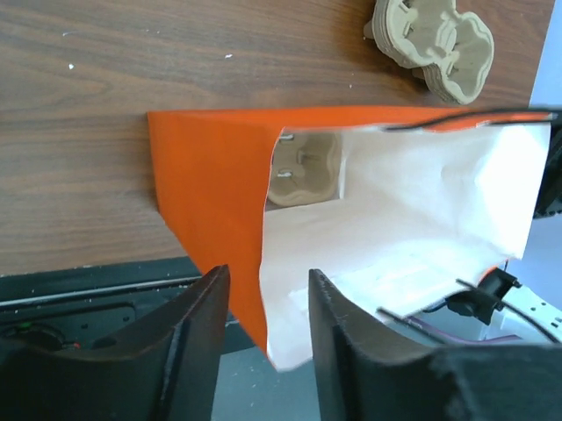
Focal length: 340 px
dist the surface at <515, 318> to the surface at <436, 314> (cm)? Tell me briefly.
Around 21.5cm, point to point.

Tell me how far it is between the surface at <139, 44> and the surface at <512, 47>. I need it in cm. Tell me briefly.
approx 63.9cm

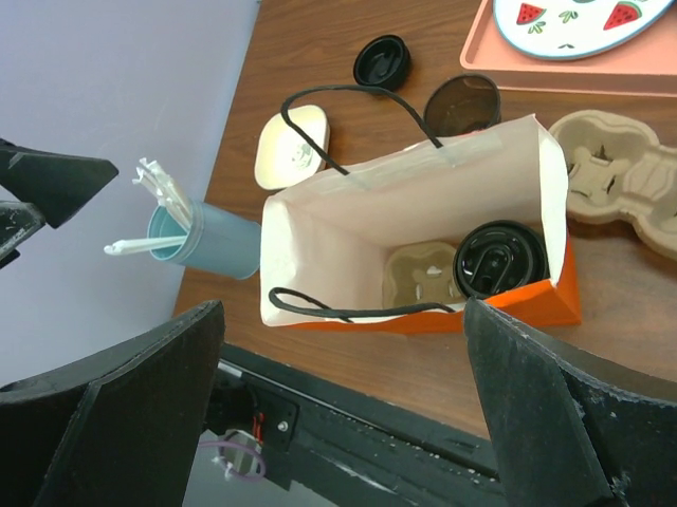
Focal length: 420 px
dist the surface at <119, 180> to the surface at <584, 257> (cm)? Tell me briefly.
Around 73.9cm, point to point.

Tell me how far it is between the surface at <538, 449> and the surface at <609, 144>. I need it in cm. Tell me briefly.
approx 43.1cm

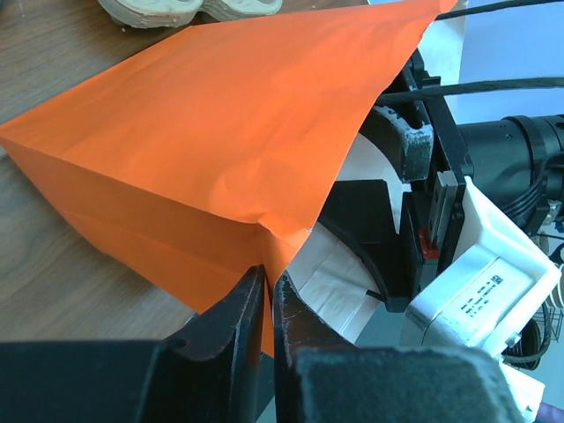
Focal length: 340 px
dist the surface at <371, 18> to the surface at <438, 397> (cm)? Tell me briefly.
Around 22.3cm, point to point.

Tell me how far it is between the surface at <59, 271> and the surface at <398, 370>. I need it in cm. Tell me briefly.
approx 35.1cm

